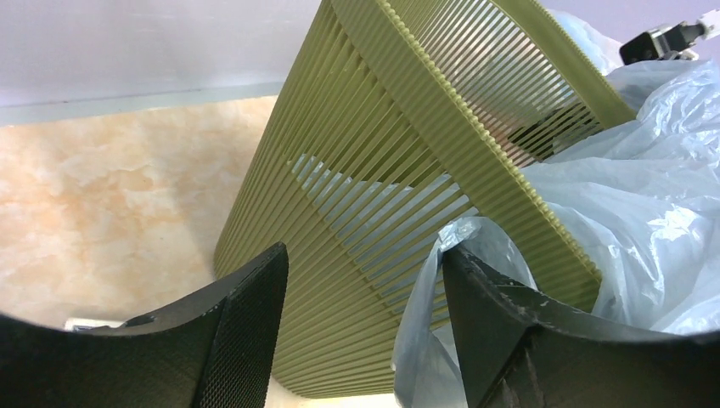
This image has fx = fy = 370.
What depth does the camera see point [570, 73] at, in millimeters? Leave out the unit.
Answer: 282
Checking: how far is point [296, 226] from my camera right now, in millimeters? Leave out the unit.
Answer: 208
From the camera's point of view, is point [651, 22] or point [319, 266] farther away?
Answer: point [651, 22]
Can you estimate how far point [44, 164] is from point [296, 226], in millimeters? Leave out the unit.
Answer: 272
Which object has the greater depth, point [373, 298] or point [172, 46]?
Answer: point [172, 46]
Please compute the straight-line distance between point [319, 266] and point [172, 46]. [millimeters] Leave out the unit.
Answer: 336
